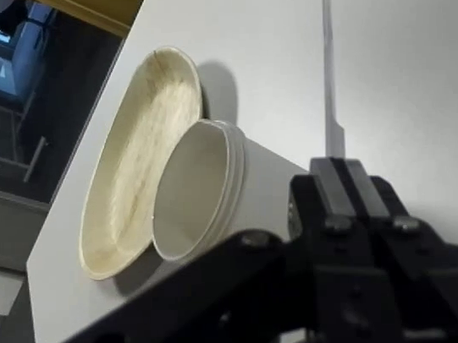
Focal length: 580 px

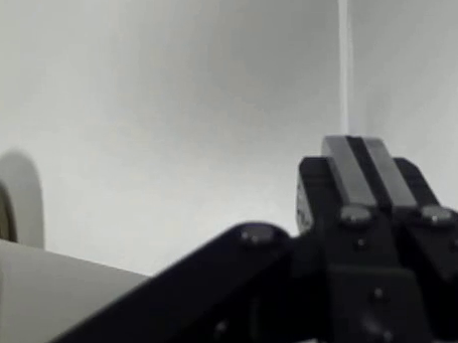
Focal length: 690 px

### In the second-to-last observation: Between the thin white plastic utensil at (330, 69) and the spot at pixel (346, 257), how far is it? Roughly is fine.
Looks like 28 centimeters.

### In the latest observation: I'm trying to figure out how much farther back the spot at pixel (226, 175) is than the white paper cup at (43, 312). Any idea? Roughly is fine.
Roughly 4 centimeters.

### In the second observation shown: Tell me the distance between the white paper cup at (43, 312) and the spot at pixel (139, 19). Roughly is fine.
My estimate is 21 centimeters.

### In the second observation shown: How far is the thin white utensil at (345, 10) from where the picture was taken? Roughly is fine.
The camera is 27 centimeters from the thin white utensil at (345, 10).

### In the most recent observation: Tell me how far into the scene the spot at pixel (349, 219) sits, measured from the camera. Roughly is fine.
The depth is 12 centimeters.

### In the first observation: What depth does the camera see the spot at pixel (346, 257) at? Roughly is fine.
That's 11 centimeters.

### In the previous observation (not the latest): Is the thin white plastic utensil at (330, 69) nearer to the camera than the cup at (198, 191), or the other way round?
The cup is the nearer one.

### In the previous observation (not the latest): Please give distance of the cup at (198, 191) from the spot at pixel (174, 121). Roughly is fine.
It's about 28 centimeters.

